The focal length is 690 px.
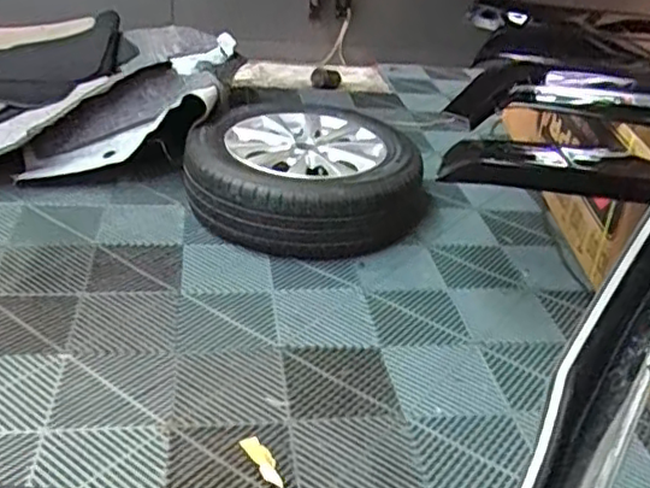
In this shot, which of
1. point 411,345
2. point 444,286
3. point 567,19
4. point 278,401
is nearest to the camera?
point 278,401

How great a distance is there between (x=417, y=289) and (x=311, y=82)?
1.50 meters

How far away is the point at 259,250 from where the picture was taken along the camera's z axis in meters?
1.60

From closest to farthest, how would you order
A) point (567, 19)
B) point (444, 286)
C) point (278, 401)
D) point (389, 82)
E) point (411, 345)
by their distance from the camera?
point (278, 401) < point (411, 345) < point (444, 286) < point (567, 19) < point (389, 82)

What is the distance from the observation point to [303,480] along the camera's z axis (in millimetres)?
1040

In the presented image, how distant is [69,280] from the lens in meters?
1.45

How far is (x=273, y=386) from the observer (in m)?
1.21

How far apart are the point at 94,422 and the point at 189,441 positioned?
0.547ft

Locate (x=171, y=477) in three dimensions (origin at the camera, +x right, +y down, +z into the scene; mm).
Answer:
(-234, 357, 1040)

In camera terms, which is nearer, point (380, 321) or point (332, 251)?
point (380, 321)

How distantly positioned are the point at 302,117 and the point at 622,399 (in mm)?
1581

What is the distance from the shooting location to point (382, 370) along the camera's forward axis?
4.183ft

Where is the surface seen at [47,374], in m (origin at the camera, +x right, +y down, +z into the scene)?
(-0.494, 0.232, 1.216)

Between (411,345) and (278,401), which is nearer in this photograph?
(278,401)

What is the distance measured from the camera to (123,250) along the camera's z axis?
161.3 centimetres

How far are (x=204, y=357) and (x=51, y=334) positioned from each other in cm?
33.4

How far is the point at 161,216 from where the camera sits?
1806mm

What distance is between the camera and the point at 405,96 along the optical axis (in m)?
2.84

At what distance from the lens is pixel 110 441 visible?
109.0 centimetres

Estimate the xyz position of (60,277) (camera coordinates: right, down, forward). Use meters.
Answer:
(-0.563, 0.072, 1.461)

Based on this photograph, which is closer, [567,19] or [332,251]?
[332,251]

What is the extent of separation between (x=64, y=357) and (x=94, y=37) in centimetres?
156.8

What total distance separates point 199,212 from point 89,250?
265mm
